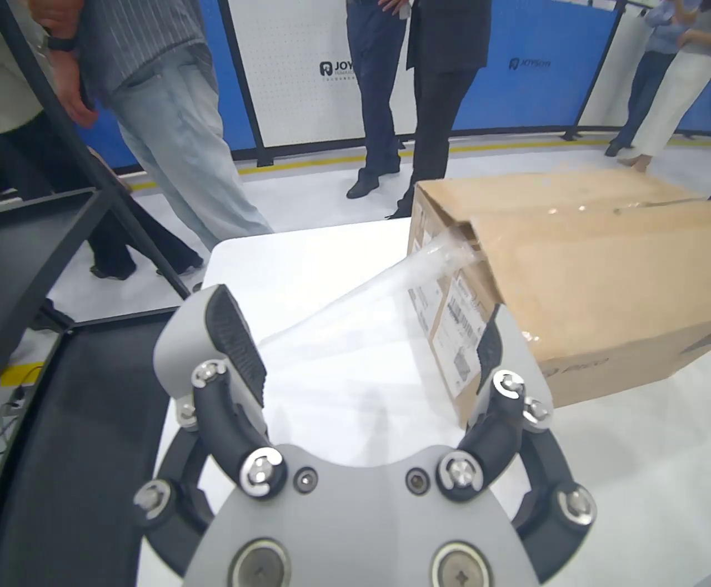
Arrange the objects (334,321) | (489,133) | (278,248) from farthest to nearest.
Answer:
1. (489,133)
2. (278,248)
3. (334,321)

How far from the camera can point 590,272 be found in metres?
0.192

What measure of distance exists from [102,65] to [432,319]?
2.790 feet

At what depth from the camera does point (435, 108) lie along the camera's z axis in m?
1.055

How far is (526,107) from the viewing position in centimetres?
219.2

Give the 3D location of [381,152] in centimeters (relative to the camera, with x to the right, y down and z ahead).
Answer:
(11.4, -86.8, 162.0)

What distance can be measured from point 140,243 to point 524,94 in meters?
2.869

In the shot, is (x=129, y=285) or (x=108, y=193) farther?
(x=129, y=285)

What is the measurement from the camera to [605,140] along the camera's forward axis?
2.417 meters

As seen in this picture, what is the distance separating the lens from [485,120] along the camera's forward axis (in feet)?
7.351

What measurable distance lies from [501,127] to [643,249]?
107.36 inches

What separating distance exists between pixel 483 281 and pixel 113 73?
842 mm

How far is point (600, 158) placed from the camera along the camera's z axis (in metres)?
2.173

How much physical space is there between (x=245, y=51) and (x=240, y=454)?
231.5 cm

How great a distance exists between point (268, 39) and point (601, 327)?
228.5cm

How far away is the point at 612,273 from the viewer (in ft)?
0.632

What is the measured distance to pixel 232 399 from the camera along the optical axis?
7.7cm

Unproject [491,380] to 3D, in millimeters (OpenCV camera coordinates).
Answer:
(40, 27, 81)

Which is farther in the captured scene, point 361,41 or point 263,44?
point 263,44

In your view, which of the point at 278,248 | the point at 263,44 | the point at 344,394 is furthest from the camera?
the point at 263,44

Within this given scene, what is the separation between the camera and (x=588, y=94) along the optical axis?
214.2cm

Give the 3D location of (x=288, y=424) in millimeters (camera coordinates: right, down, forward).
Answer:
(-83, 147, 293)

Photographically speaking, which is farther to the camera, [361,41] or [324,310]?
[361,41]
